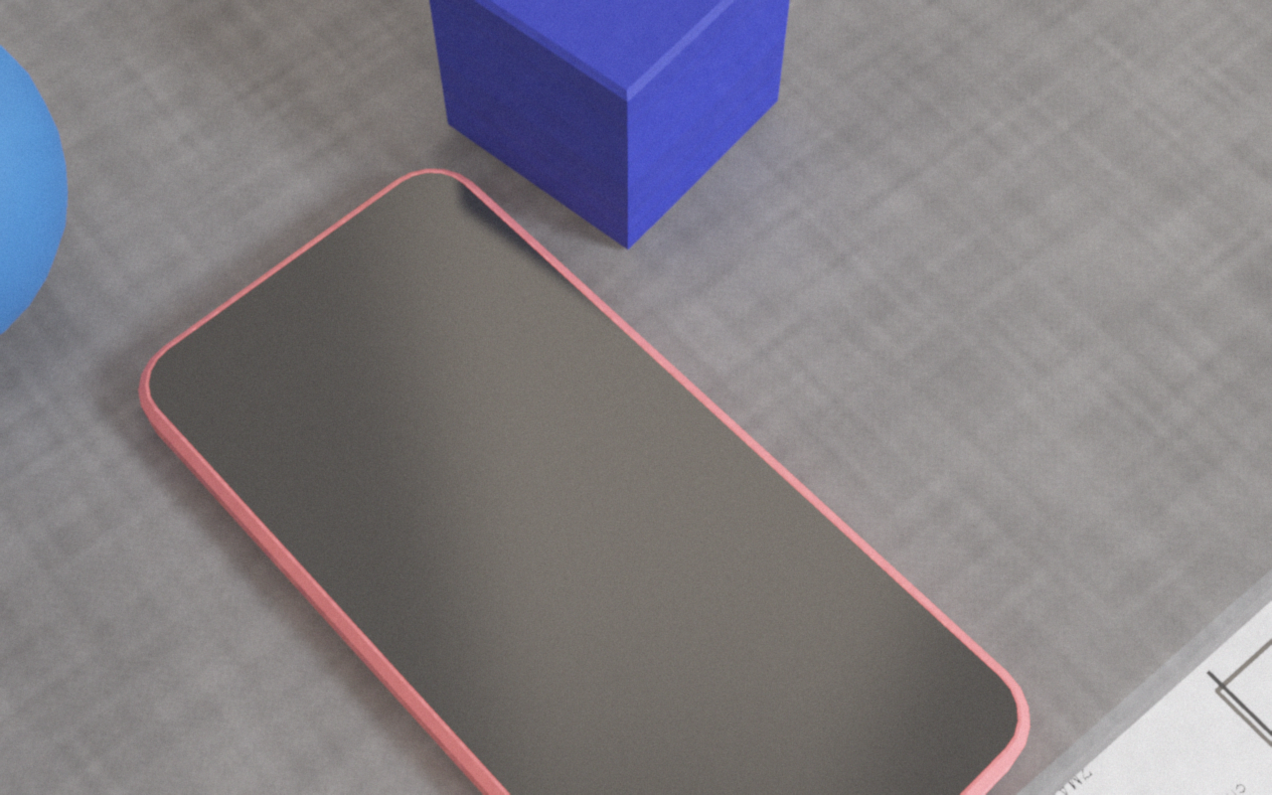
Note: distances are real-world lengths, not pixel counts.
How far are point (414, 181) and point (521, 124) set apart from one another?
0.072 ft

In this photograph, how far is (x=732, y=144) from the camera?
12.42 inches

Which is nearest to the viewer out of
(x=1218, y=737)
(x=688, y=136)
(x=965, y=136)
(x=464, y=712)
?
(x=464, y=712)

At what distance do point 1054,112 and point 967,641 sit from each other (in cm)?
11.2

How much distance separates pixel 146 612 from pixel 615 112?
0.359 feet

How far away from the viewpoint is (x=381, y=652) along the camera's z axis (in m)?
0.261

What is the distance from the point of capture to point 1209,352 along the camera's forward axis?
29.6cm

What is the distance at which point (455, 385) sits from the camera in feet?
0.929

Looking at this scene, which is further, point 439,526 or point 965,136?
point 965,136

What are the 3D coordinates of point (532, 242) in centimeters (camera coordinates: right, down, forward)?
(-1.8, -2.7, 29.7)

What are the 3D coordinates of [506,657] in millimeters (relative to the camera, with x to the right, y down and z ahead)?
(-20, 40, 260)

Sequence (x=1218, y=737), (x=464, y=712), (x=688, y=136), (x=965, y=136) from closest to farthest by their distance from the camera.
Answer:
(x=464, y=712) → (x=688, y=136) → (x=965, y=136) → (x=1218, y=737)

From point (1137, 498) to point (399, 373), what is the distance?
0.124 meters

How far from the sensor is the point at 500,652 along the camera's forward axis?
261 millimetres

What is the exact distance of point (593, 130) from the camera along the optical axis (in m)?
0.282

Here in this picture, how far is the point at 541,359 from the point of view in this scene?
28.5 cm

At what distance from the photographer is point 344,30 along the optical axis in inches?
13.01

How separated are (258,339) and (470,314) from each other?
0.117 ft

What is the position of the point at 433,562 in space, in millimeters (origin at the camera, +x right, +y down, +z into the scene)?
(-32, 26, 268)

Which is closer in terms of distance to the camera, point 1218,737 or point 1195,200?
point 1195,200

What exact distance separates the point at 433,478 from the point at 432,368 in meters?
0.020

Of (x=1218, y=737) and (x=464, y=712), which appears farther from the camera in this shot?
(x=1218, y=737)

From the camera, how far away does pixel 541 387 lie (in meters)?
0.283
